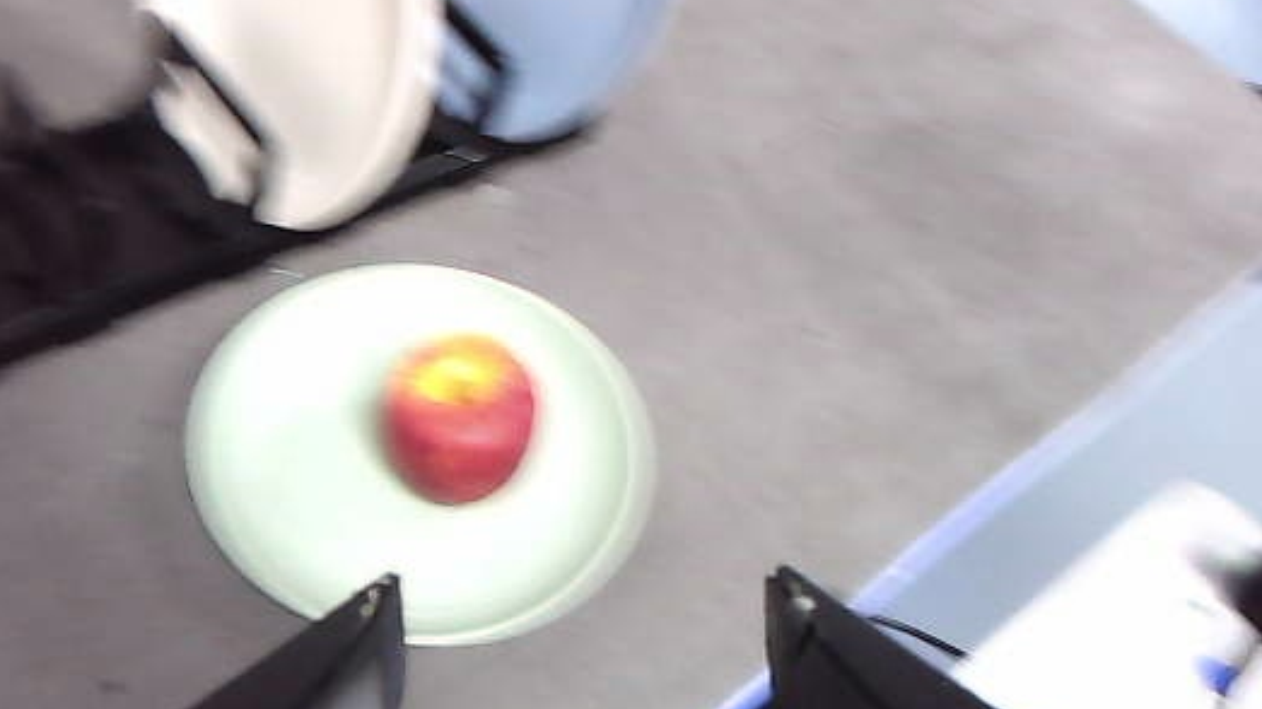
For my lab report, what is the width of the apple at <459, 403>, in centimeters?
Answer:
7 centimeters
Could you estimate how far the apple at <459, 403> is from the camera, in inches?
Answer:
19 inches
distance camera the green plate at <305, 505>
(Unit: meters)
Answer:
0.49 meters
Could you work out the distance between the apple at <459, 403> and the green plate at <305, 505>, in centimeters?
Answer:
8 centimeters
